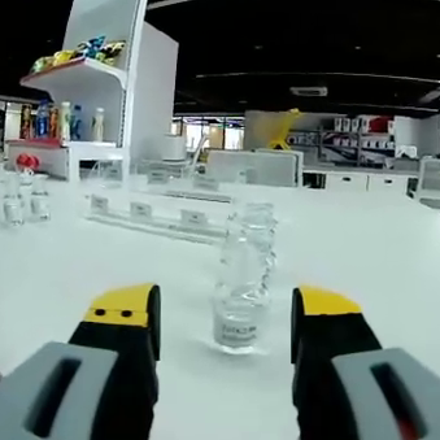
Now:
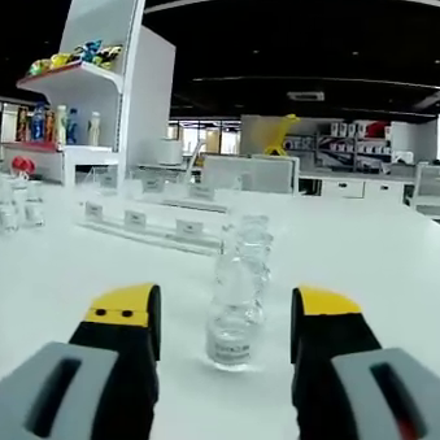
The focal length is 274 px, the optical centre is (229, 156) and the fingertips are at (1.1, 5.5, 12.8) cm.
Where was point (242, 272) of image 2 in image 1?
[248, 251]
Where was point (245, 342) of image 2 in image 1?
[252, 323]
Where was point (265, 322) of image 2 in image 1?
[270, 304]
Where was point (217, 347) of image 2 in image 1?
[223, 328]
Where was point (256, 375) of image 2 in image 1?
[262, 358]
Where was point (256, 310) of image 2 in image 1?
[262, 292]
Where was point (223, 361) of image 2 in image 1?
[229, 343]
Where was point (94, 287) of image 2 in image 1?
[97, 281]
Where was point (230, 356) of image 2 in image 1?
[236, 337]
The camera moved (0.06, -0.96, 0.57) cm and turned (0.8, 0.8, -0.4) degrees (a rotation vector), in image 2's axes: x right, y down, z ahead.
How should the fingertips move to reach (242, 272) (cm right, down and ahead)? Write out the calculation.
Match in image 1: (248, 251)
Lens distortion: too large to triangulate
Estimated depth ≈ 17.7 cm
Right of the camera ≈ 0.9 cm
Down from the camera ≈ 8.1 cm
Offset = (right, down, depth) - fingertips = (0.9, 8.1, 17.7) - (1.1, 5.5, 12.8) = (-0.2, 2.6, 4.9) cm
Between the fingers? no
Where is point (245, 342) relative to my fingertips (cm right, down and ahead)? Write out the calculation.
Match in image 1: (252, 323)
Lens distortion: too large to triangulate
Estimated depth ≈ 16.6 cm
Right of the camera ≈ 1.2 cm
Down from the camera ≈ 13.6 cm
Offset = (right, down, depth) - fingertips = (1.2, 13.6, 16.6) - (1.1, 5.5, 12.8) = (0.1, 8.1, 3.8) cm
Between the fingers? no
